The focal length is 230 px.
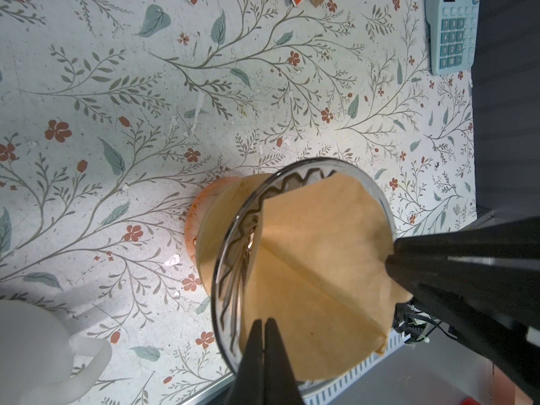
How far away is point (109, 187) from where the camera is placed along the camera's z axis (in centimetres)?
19.7

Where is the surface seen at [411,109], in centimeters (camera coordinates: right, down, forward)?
(23.0, -14.2, 37.8)

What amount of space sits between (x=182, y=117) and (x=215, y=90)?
44 millimetres

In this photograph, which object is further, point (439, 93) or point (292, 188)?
point (439, 93)

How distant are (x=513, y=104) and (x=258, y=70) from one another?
1.801 ft

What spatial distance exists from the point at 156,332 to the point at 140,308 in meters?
0.03

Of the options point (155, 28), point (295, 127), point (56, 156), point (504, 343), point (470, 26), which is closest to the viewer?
point (504, 343)

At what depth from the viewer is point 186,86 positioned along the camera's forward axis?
0.22m

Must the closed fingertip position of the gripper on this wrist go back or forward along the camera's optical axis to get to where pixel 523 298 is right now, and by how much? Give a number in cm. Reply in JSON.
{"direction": "back", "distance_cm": 1.7}

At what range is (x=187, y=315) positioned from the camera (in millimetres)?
237

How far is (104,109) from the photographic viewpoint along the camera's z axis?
0.627 ft

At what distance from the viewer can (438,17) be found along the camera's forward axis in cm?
36.0

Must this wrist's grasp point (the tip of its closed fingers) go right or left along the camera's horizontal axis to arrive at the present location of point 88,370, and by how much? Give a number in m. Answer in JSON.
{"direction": "left", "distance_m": 0.120}

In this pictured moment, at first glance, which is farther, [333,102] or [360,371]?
[360,371]

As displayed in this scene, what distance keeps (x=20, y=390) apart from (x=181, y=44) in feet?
0.88

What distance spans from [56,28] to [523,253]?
315 millimetres

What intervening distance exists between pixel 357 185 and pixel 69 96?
0.23 meters

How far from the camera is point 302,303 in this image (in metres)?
0.14

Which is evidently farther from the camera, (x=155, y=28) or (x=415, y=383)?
(x=415, y=383)

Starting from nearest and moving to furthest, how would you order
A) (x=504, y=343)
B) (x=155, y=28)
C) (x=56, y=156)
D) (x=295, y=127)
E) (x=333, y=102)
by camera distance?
(x=504, y=343)
(x=56, y=156)
(x=155, y=28)
(x=295, y=127)
(x=333, y=102)

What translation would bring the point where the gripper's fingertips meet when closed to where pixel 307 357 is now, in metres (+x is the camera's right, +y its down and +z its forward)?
(0.022, 0.021, 0.019)

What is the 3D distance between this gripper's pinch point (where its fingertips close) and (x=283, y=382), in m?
0.03

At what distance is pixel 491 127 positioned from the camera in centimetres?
50.8

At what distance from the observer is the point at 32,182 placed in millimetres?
173

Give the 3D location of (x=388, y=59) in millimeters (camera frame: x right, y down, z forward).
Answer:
(177, -200, 346)

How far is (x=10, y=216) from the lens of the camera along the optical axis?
0.17 metres

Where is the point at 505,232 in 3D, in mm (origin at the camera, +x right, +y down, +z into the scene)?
(95, 11, 95)
